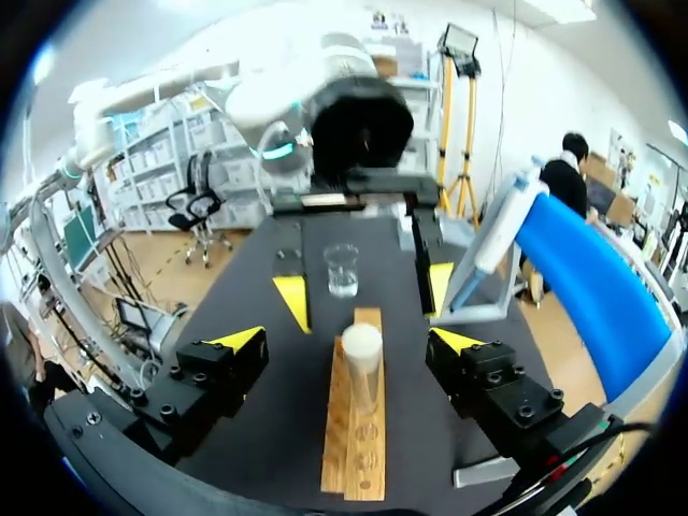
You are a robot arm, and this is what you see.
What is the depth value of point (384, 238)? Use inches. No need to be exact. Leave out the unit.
24
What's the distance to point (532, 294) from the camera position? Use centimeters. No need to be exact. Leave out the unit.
128
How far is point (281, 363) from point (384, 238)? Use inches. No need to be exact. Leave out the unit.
17
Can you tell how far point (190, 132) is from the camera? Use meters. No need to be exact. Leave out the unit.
1.65
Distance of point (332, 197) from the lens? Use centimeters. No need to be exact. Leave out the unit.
17
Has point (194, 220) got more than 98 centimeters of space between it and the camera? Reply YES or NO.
YES
